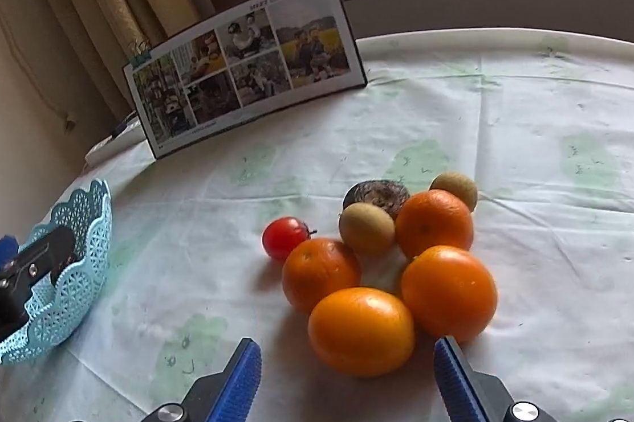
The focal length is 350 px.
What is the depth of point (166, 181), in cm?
35.6
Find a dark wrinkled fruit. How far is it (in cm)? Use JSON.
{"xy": [386, 195], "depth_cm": 19.4}
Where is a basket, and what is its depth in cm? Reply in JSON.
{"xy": [57, 310], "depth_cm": 18.5}
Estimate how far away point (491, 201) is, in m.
0.195
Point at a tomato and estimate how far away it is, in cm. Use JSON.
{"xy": [285, 233], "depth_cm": 19.9}
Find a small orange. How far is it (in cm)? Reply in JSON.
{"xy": [447, 287], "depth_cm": 13.2}
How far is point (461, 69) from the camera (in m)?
0.324
